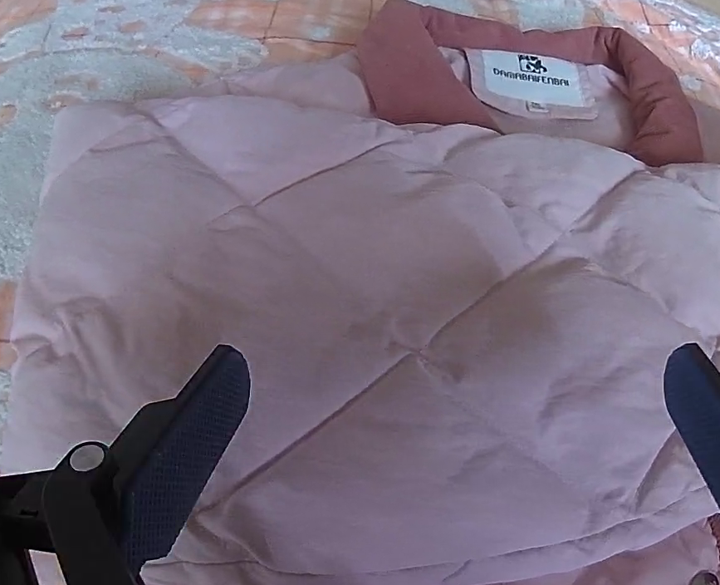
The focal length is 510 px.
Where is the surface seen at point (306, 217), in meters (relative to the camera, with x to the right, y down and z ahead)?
(-0.019, -0.026, 0.176)

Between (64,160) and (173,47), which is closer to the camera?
(64,160)

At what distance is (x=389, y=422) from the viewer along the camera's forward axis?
14.5 centimetres

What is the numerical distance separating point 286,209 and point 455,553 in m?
0.12

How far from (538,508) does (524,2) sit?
0.43 metres

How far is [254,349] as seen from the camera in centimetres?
15.6

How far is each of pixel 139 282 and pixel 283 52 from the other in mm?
233

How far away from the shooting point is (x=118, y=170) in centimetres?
18.0

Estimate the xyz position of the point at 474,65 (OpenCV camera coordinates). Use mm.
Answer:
(71, -144, 297)

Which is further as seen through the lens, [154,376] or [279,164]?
[279,164]

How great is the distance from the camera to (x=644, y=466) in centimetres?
13.6

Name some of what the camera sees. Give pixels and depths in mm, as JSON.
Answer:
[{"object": "pale pink quilted jacket", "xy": [372, 265], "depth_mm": 168}]

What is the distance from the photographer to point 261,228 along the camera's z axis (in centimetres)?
17.4

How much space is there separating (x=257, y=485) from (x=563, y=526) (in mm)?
87

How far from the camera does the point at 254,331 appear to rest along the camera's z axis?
15.8 centimetres

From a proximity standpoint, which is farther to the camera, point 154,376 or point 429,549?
point 154,376

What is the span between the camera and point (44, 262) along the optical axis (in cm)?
16.2

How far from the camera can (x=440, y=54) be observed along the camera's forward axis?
0.27 m
